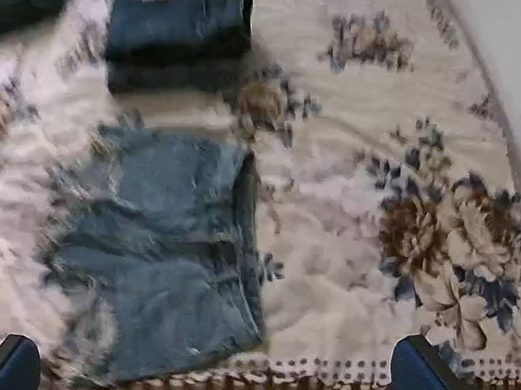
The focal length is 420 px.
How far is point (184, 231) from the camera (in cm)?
63.3
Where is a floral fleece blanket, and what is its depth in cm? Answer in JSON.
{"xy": [390, 211], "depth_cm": 64.1}
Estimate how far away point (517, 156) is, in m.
0.696
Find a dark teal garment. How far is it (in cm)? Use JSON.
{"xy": [155, 254], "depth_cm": 62.4}
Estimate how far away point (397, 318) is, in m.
0.579
